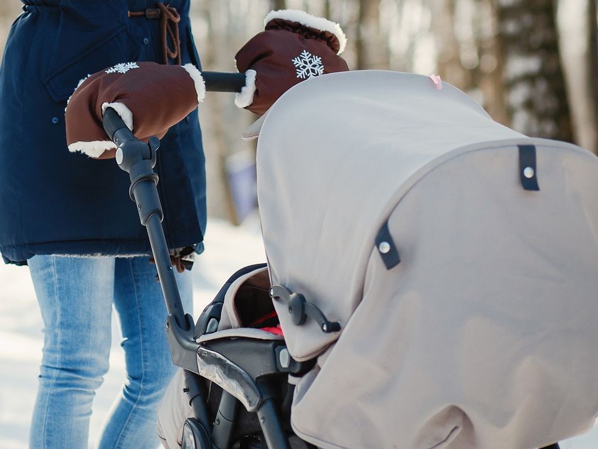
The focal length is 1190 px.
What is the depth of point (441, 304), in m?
1.517
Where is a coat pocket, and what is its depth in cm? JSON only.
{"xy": [90, 59], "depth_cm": 202.2}
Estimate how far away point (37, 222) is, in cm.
199.4
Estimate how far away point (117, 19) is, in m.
2.038
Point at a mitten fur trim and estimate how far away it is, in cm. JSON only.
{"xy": [310, 24], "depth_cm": 208.5}
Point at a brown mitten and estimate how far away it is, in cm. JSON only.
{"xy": [132, 102], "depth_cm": 183.6}
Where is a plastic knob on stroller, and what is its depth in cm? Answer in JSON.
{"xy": [303, 309], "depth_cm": 161.5}
